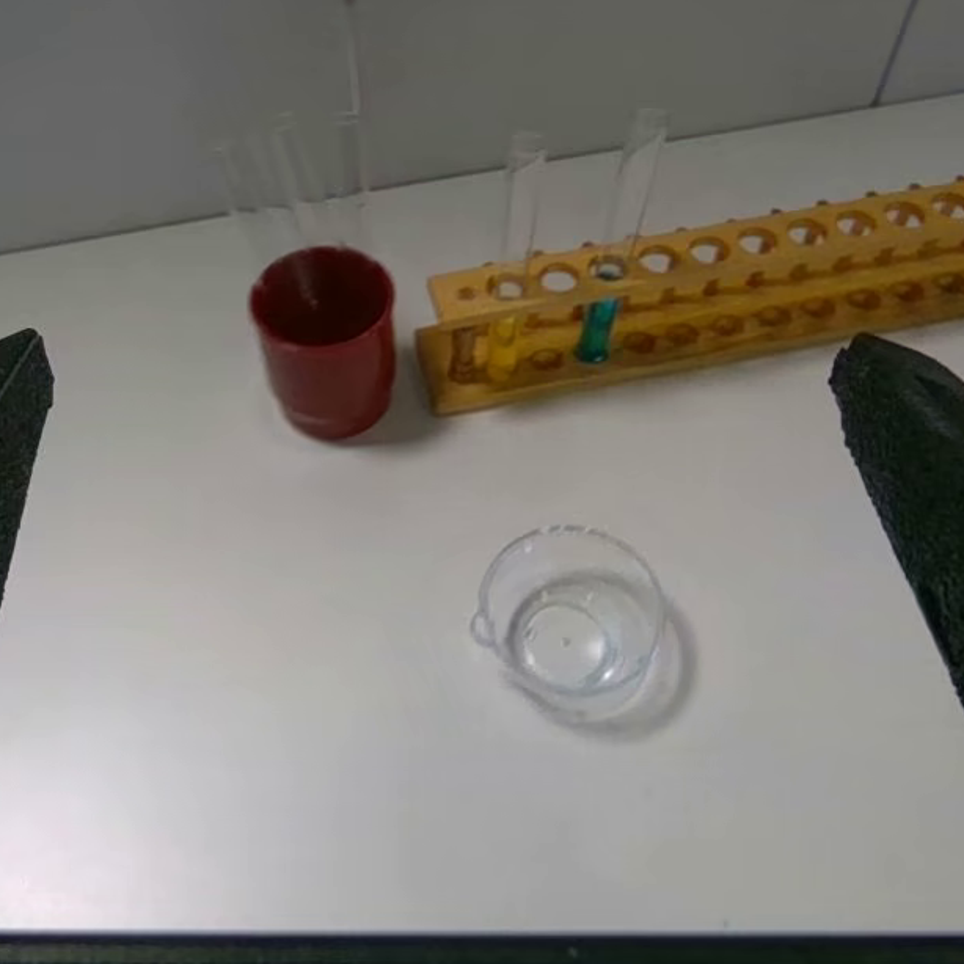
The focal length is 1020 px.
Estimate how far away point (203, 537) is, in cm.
56.7
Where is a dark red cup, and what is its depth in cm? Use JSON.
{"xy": [319, 299], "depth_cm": 59.9}
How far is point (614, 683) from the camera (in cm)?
49.6
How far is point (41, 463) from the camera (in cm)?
60.9
